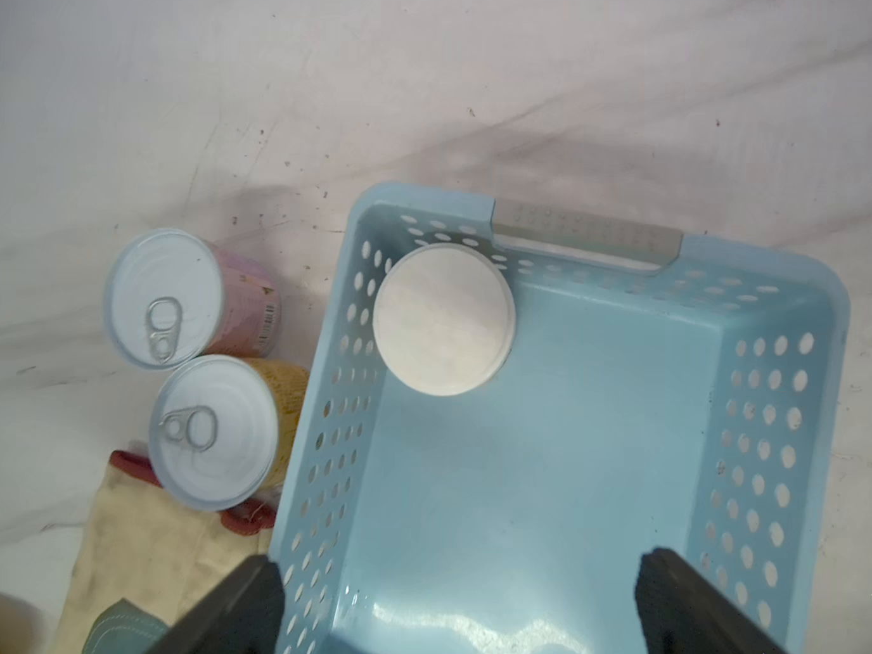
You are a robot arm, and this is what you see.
forward reach from fingertips to the yellow tin at (213, 430)	11.6cm
L/R of the yellow tin at (213, 430) w.r.t. gripper	Left
